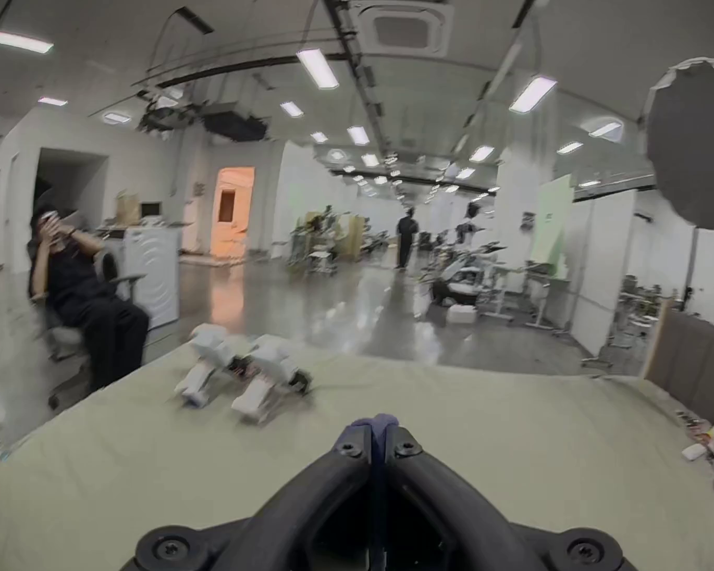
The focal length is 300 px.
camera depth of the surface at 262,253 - 22 ft
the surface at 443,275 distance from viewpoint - 13 ft
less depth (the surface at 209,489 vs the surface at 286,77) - the surface at 209,489
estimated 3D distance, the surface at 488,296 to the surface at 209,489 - 15 ft
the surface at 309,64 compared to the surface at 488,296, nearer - the surface at 309,64
